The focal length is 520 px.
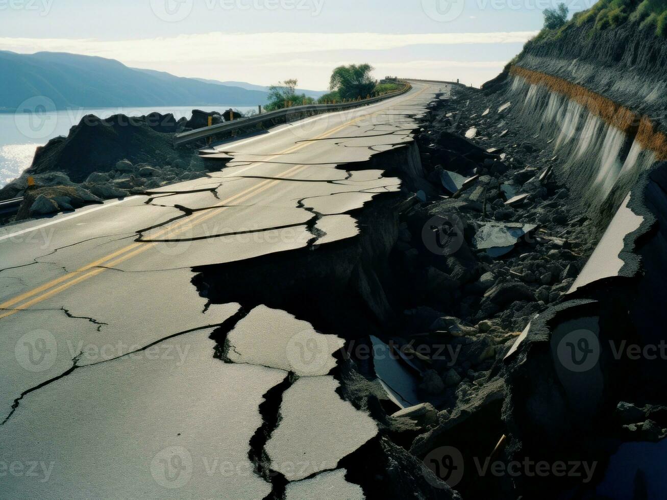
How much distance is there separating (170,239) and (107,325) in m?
2.17

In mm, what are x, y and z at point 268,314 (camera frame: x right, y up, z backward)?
(-510, -504, -4088)

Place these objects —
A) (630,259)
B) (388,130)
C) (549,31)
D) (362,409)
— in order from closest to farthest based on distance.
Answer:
(362,409) → (630,259) → (388,130) → (549,31)

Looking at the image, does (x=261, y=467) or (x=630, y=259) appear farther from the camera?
(x=630, y=259)

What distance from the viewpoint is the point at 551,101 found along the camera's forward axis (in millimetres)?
16601

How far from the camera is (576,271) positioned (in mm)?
6519

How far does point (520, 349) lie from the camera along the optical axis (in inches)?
136

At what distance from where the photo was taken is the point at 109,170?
11.4 metres

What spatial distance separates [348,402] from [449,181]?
10.3m

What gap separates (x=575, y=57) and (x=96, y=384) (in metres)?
17.9

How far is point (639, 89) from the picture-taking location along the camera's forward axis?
358 inches

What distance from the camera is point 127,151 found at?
1240 centimetres

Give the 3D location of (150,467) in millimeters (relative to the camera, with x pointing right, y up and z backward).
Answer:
(-865, -1028, -2482)

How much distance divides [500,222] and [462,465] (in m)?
6.50

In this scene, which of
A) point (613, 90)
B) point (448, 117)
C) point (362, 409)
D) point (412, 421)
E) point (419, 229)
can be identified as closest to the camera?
point (362, 409)

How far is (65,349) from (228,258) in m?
1.81

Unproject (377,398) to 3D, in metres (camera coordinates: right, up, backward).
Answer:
(0.28, -0.94, -3.31)

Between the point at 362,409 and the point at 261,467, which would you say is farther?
the point at 362,409

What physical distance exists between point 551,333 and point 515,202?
25.4 ft

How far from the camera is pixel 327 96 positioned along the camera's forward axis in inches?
3005

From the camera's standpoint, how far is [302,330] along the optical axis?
3.75 metres

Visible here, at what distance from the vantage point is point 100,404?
10.0 ft

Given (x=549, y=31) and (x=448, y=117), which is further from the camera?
(x=549, y=31)
